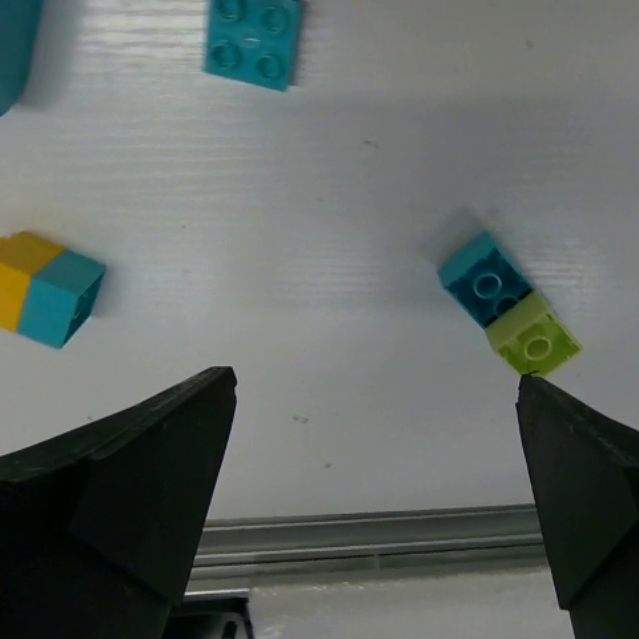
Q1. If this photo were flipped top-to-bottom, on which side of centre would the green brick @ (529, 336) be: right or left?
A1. right

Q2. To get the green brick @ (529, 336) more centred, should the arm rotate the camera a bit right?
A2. yes

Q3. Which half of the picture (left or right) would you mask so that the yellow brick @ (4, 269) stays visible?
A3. right

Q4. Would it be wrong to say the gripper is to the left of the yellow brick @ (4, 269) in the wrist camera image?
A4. yes

